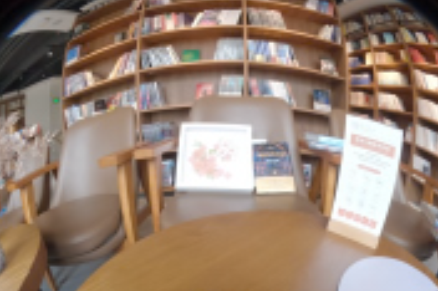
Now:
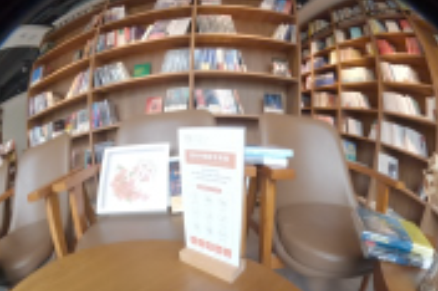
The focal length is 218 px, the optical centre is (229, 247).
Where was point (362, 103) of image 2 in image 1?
[397, 105]
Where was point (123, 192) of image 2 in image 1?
[203, 169]
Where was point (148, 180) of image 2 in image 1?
[230, 159]
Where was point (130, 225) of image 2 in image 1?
[219, 201]
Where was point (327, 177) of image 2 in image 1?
hidden
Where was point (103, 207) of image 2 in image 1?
[182, 182]
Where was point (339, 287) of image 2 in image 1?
hidden
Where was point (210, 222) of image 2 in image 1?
[363, 197]
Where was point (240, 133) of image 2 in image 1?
[399, 134]
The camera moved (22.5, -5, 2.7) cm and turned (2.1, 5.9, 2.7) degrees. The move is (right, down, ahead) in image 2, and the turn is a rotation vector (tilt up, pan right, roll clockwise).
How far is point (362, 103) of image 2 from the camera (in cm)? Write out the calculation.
Same point in image 1: (397, 105)
Lens distortion: too large to triangulate
Depth by eye ≈ 172.1 cm
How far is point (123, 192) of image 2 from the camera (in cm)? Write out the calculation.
Same point in image 1: (203, 169)
Lens distortion: too large to triangulate
Depth by eye ≈ 77.5 cm
